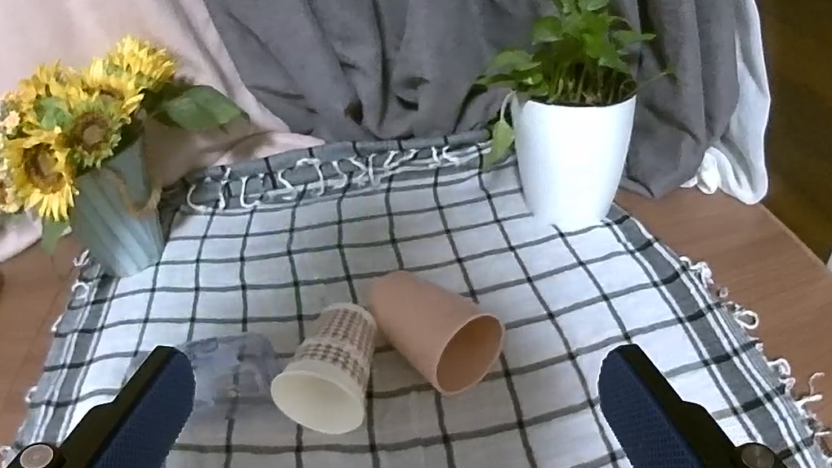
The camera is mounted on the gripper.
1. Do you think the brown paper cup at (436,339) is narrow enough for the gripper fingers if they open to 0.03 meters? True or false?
False.
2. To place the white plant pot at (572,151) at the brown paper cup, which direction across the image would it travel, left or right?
Left.
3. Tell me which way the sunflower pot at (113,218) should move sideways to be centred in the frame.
Right.
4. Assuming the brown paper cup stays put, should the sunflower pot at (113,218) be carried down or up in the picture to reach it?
Down.
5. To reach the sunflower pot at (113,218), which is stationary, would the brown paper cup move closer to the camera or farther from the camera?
Farther.
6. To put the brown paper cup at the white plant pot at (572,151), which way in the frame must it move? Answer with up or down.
Up.
